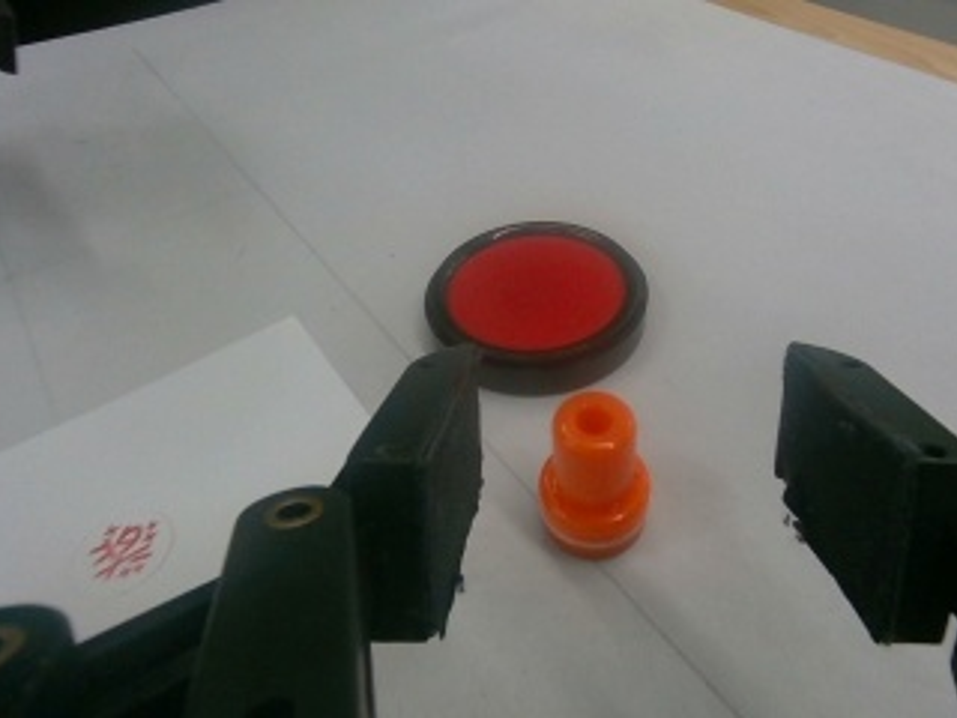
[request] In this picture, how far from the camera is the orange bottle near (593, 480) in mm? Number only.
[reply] 139
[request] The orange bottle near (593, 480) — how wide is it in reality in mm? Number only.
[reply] 24
